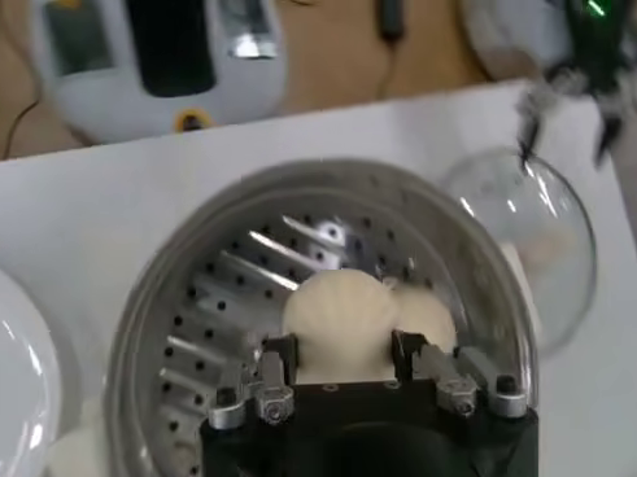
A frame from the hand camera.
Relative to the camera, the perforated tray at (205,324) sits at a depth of 32 centimeters.
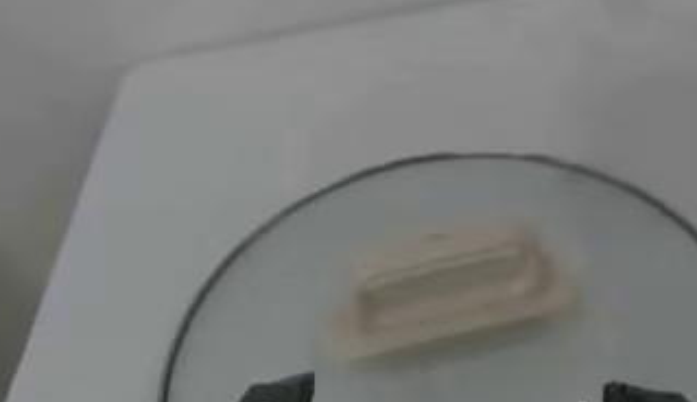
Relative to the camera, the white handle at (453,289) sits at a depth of 31 centimeters.
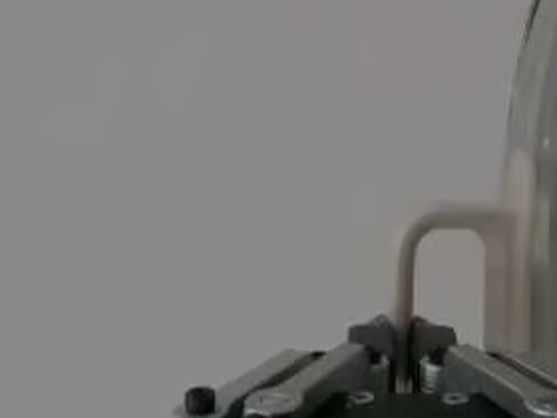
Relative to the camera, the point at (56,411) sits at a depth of 56 centimeters.
